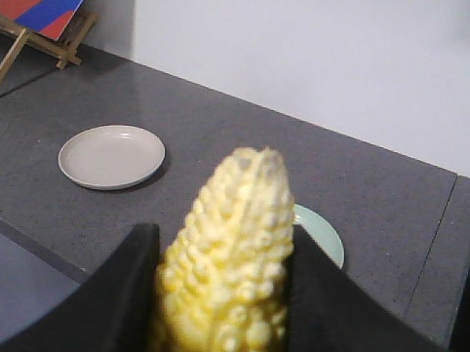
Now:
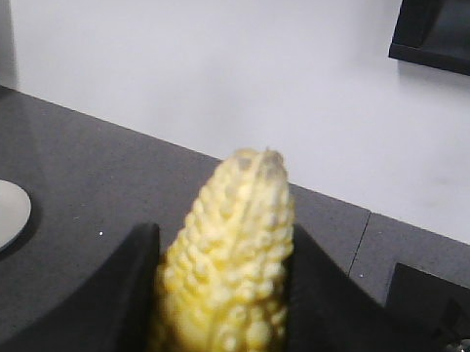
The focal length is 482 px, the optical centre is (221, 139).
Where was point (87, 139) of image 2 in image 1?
[197, 102]
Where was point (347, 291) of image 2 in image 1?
on the gripper
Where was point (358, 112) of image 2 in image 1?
[454, 82]
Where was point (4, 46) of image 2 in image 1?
[124, 19]
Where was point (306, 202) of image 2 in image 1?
[395, 164]
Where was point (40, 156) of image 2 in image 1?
[160, 113]
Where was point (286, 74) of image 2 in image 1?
[389, 46]
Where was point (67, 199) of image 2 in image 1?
[189, 147]
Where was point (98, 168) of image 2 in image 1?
[211, 125]
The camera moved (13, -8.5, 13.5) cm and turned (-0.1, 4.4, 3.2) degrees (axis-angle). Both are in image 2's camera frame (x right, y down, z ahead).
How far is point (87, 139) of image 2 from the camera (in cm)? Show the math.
Same point in image 1: (197, 102)
Lens distortion: small
Corrected for the turn = (197, 102) rotated by (0.1, -4.4, -3.2) degrees = (158, 103)
Disparity in x = 158 - 87 = 71 px
Pixels from centre = 158 - 221 = -63 px
Depth = (focal length * move right - pixels from centre * move ahead) / disparity = (482 * 13 - (-63) * 13.5) / 71 = (6266 - (-850.5)) / 71 = 7116.5 / 71 = 100.2 cm
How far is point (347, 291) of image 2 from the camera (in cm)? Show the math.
Same point in image 1: it moves with the camera, so can't triangulate
Depth by eye ~ 8.3 cm
